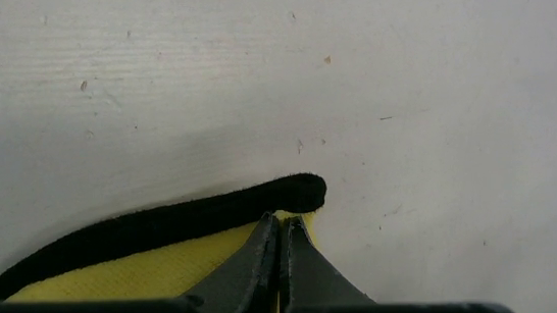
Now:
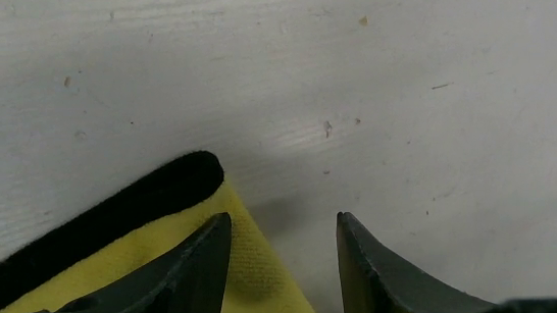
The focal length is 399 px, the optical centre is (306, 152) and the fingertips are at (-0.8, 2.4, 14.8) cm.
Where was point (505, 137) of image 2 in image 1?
[437, 164]
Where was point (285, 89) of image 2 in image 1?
[266, 110]
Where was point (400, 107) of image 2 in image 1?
[356, 133]
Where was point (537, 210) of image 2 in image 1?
[465, 230]
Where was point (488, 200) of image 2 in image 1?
[427, 219]
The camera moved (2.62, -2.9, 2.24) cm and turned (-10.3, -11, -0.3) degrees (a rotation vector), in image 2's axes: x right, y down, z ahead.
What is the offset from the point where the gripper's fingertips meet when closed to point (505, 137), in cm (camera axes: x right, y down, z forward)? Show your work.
Same point in image 1: (437, 164)
Lens distortion: small
Corrected for the turn = (437, 164) rotated by (10.3, 11, 0.3) degrees = (531, 90)
Shift in y = 90 - 137 = -47 px
Pixels from centre = 90 - 152 = -62 px
Depth = (focal length × move down - pixels from centre × move ahead) / shift = (399 × (-2.9) - (-62) × 2.24) / (-47) = (-1157.1 - (-138.88)) / (-47) = -1018.22 / (-47) = 21.7 cm
Right of the camera = (x - centre x) × depth / focal length = (505 - 306) × 21.7 / 399 = 10.8 cm
Down from the camera = (y - centre y) × depth / focal length = (137 - 152) × 21.7 / 399 = -0.8 cm
From the fingertips = (right, down, depth) - fingertips = (10.8, -0.8, 21.7) - (-0.8, 2.4, 14.8) = (11.6, -3.2, 6.9) cm
If I closed now, would that point be between the fingertips? no
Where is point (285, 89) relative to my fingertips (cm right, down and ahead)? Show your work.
Same point in image 1: (266, 110)
Lens distortion: small
Corrected for the turn = (266, 110) rotated by (10.3, 11, 0.3) degrees = (343, 35)
Shift in x = 343 - 285 = 58 px
Pixels from centre = 343 - 306 = 37 px
Depth = (focal length × move right - pixels from centre × move ahead) / shift = (399 × 2.62 - 37 × 2.24) / 58 = (1045.38 - 82.88) / 58 = 962.5 / 58 = 16.6 cm
Right of the camera = (x - centre x) × depth / focal length = (285 - 306) × 16.6 / 399 = -0.9 cm
Down from the camera = (y - centre y) × depth / focal length = (89 - 152) × 16.6 / 399 = -2.6 cm
From the fingertips = (right, down, depth) - fingertips = (-0.9, -2.6, 16.6) - (-0.8, 2.4, 14.8) = (-0.1, -5.0, 1.8) cm
If I closed now, would that point be between the fingertips? no
